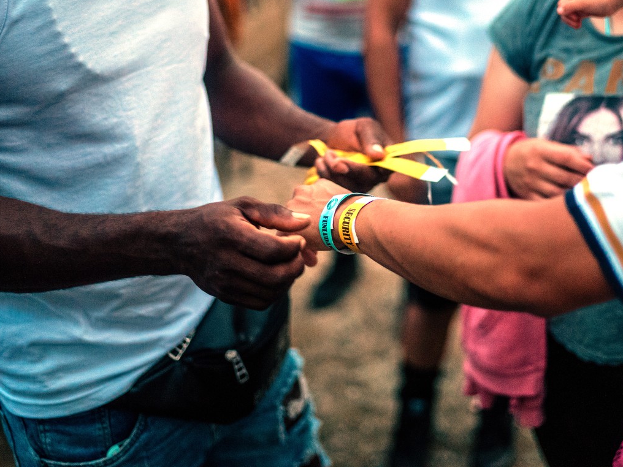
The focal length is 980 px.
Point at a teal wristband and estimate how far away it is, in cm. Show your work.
Location: (330, 220)
Opposite edges: (327, 246), (341, 194)
Span in pixels = √((341 - 327)² + (246 - 194)²) = 54 px
True span ≈ 5.9 cm
Distance from the camera = focal length · true span / span in pixels = 980 · 5.9 / 54 = 107.1 cm
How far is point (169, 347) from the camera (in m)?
1.191
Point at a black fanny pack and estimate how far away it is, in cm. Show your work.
Location: (215, 366)
Opposite edges: (115, 407), (287, 325)
Span in pixels = √((287 - 115)² + (407 - 325)²) = 191 px
True span ≈ 23.6 cm
Distance from the camera = focal length · true span / span in pixels = 980 · 23.6 / 191 = 121.1 cm
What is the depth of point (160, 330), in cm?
118.7
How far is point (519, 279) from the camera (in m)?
0.886
